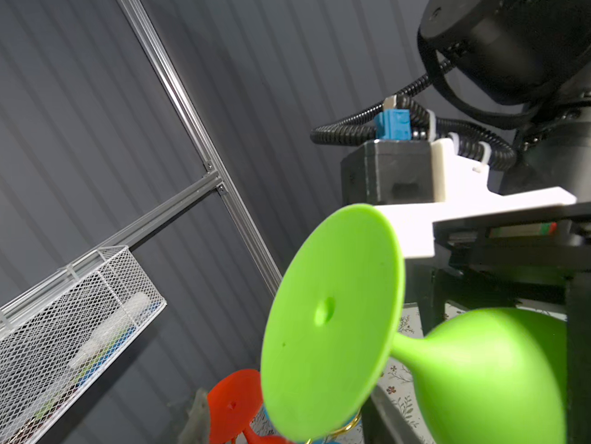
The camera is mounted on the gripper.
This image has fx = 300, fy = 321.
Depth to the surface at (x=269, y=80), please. 673 mm
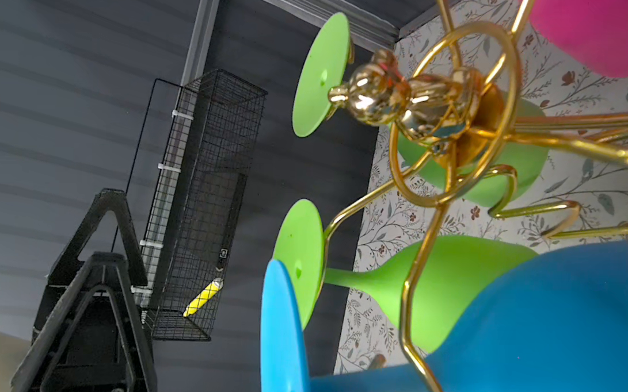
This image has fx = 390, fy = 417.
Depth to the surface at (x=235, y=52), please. 737 mm
